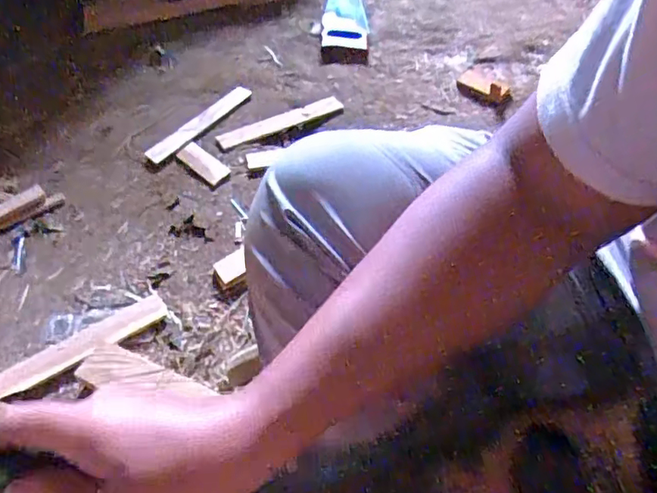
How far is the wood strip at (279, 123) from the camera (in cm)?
91.2
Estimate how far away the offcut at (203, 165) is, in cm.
85.8
